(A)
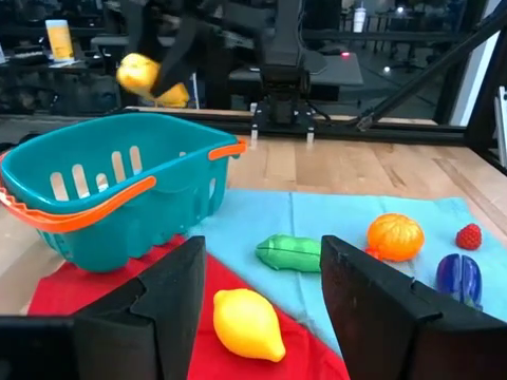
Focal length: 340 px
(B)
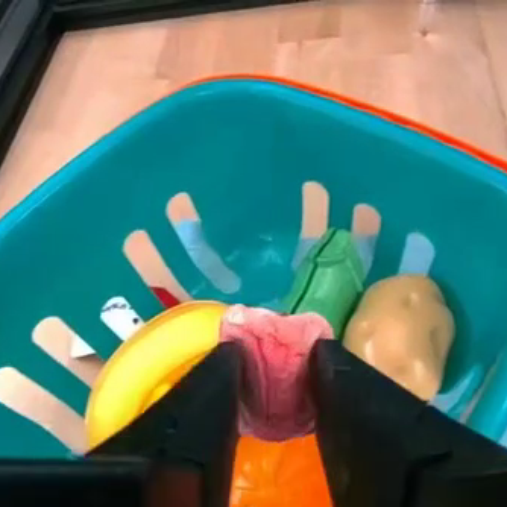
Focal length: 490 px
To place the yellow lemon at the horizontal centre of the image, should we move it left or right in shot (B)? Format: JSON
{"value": "right"}

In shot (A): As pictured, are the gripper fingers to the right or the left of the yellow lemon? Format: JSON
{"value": "right"}

